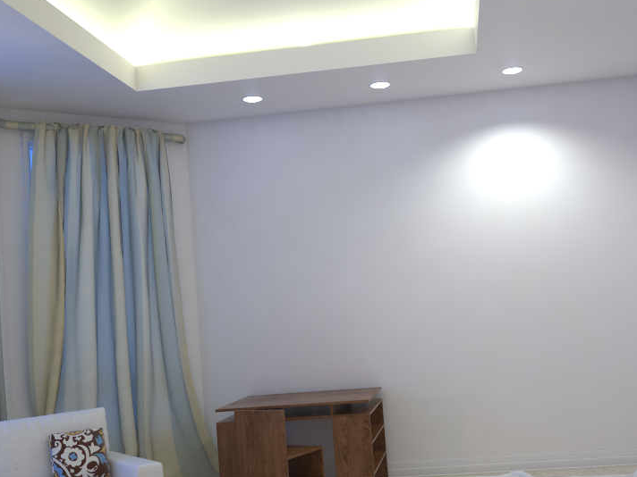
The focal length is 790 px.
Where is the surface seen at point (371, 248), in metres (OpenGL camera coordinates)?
(0.36, -0.07, -5.30)

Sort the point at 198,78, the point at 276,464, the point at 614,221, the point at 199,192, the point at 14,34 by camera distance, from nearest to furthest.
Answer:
the point at 14,34 → the point at 276,464 → the point at 198,78 → the point at 614,221 → the point at 199,192

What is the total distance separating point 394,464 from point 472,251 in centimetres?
150

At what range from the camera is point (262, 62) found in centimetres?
467

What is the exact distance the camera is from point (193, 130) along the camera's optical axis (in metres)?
5.59

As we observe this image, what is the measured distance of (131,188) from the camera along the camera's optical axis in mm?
5209

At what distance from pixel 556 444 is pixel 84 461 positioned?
2.89m

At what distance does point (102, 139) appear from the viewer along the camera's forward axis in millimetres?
5183

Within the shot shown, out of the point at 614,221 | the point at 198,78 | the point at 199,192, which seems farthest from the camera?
the point at 199,192

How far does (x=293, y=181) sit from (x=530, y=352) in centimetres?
195

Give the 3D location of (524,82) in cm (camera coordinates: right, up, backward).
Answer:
(133, 101, -510)

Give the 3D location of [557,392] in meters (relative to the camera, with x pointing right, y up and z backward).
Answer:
(1.55, -1.00, -5.00)

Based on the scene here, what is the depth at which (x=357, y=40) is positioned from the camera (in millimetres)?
4580

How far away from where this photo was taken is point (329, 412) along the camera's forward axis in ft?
15.3

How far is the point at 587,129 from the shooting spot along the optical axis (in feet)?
16.8

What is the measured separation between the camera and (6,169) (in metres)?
4.92

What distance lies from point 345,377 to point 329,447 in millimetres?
476

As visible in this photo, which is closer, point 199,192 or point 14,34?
point 14,34

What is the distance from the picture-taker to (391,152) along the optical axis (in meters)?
5.33

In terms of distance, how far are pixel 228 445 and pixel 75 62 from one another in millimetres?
2258

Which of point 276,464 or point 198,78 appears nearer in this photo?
point 276,464

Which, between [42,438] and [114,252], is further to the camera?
[114,252]

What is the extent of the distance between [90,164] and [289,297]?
5.00 feet
